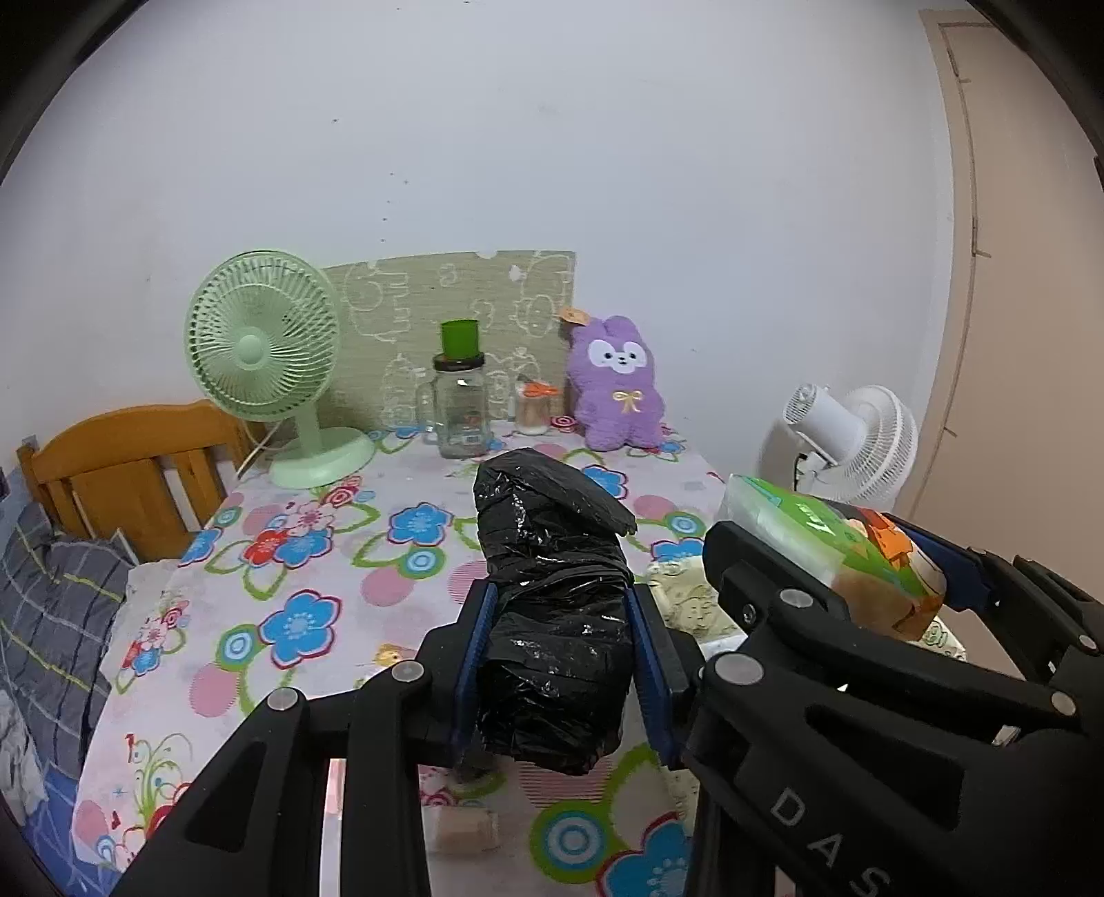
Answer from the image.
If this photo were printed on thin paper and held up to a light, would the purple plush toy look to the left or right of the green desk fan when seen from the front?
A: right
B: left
A: right

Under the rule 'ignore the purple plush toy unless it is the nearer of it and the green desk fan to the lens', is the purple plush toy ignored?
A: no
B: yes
B: yes

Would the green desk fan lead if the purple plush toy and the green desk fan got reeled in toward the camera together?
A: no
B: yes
B: yes

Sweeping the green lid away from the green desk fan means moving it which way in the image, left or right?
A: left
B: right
B: right

